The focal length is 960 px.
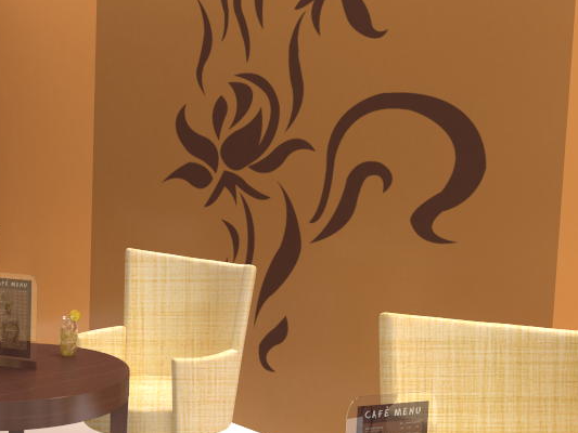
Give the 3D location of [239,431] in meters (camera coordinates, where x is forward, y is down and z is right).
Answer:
(4.94, 1.11, -0.26)

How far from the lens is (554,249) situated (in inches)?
137

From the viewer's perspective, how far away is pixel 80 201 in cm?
580

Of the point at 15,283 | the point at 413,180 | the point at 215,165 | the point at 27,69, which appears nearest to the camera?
the point at 15,283

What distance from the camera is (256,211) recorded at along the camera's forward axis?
4.64 meters

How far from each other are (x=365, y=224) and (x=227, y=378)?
907 mm

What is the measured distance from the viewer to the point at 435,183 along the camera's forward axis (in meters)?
3.86

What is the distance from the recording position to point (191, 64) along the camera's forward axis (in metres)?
4.99

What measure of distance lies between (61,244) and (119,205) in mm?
711

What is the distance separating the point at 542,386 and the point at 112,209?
3.27 m

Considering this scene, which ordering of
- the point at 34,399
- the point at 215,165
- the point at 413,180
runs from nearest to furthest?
the point at 34,399 < the point at 413,180 < the point at 215,165

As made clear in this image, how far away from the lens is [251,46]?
465 centimetres

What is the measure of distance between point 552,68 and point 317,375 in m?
1.73

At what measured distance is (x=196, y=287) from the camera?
4211mm

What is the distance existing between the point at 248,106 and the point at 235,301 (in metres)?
1.12

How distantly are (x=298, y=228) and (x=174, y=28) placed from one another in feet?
4.59

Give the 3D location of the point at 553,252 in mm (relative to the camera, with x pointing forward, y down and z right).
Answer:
(3487, 131, 945)

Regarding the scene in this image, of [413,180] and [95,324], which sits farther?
[95,324]

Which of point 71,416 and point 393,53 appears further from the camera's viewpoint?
point 393,53

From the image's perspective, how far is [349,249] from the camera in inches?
166

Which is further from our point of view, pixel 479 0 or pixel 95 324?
pixel 95 324

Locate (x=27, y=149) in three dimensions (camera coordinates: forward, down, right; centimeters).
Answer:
(627, -44, -172)

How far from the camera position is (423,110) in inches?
154
